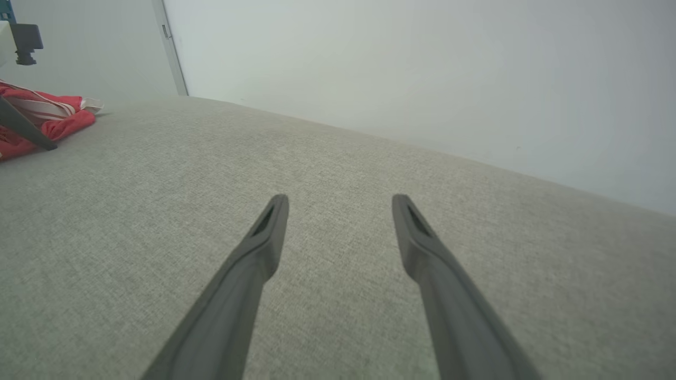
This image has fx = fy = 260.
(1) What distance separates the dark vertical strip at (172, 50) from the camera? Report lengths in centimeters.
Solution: Around 78.6 centimeters
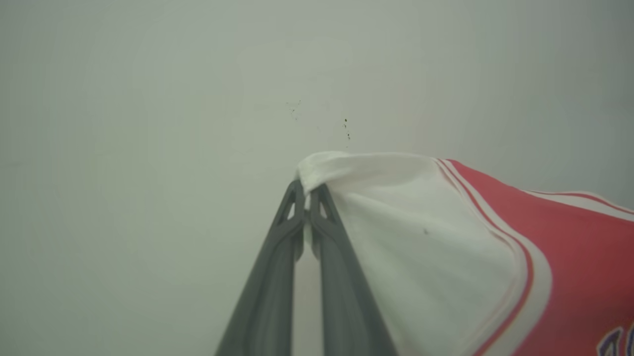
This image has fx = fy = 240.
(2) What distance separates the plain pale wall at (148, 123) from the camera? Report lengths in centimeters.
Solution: Around 40.2 centimeters
